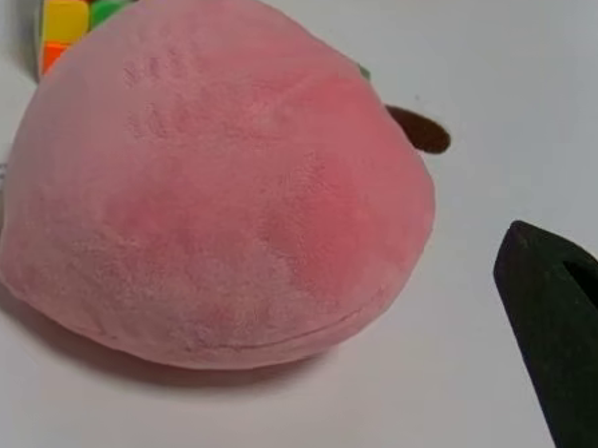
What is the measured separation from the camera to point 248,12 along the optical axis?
24.2cm

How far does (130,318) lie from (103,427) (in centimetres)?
3.4

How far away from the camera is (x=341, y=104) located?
0.745 feet

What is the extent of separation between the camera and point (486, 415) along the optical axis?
268 millimetres

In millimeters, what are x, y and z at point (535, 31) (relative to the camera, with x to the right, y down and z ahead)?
(111, -93, 473)

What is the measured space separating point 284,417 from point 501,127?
0.197 metres

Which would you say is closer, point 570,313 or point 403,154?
point 570,313

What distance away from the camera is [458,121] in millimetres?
397

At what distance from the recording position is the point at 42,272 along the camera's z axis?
0.746ft

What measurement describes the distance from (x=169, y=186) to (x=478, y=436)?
0.388 feet

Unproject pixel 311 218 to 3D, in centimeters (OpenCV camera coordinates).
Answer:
(0.2, -0.1, 21.4)

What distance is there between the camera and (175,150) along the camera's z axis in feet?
0.697

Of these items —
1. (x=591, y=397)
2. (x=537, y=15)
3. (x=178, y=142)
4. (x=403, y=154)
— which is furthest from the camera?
(x=537, y=15)

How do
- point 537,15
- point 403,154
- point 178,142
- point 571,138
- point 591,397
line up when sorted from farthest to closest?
point 537,15 → point 571,138 → point 403,154 → point 178,142 → point 591,397

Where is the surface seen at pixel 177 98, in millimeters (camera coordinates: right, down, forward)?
(-31, -31, 218)

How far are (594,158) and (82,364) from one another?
24.2 centimetres

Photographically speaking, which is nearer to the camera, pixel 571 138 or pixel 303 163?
pixel 303 163

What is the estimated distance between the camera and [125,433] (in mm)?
230

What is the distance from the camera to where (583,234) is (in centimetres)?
35.4

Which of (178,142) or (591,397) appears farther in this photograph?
(178,142)

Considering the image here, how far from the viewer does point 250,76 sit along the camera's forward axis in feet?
0.731

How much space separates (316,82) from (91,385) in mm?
103
